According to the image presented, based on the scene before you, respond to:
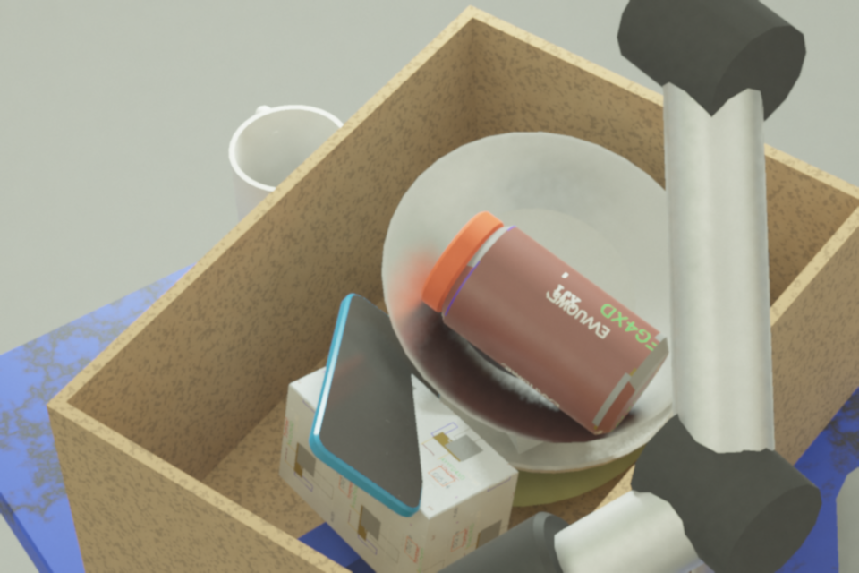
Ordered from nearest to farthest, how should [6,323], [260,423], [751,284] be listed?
[751,284], [260,423], [6,323]

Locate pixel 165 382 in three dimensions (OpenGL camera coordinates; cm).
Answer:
(-15.5, -5.7, -158.1)

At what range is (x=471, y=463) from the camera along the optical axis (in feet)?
4.972

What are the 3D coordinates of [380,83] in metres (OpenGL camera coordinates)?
(-0.054, 0.224, -2.970)

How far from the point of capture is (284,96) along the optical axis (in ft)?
9.722

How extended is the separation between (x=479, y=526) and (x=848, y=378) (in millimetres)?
291

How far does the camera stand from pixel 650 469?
1.078 meters

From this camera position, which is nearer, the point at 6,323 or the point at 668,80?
the point at 668,80

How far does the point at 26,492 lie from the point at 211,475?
0.116m

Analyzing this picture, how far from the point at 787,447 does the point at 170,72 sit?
149.0 cm

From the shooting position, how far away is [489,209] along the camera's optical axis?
1618mm

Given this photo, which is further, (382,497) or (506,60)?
(506,60)

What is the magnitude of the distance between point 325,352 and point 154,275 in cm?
108.4

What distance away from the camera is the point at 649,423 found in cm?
165.1

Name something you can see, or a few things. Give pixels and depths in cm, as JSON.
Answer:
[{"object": "phone", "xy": [370, 409], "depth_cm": 151.3}]

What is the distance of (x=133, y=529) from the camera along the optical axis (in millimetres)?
1532

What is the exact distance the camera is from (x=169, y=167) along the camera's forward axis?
2896mm

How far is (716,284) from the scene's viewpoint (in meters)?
1.071
